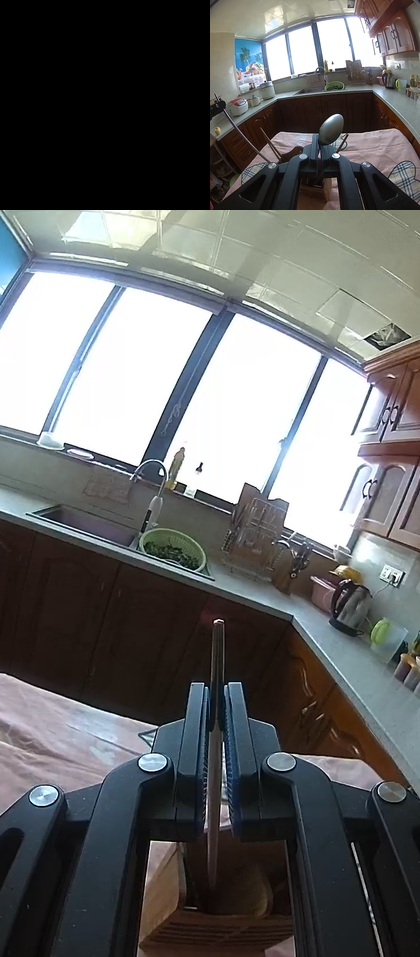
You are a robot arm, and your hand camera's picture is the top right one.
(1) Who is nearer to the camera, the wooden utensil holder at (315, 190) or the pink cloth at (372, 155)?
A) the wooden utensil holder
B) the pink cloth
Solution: A)
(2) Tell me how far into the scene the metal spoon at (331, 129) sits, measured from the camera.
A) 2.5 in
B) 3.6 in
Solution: B)
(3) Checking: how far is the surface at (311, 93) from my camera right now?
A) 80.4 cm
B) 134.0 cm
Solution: B)
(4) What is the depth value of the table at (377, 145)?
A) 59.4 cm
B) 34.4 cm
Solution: B)
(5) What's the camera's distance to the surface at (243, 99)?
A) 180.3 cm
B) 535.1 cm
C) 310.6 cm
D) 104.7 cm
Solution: D)
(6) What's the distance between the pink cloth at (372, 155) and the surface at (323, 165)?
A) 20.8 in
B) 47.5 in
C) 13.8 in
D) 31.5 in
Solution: C)
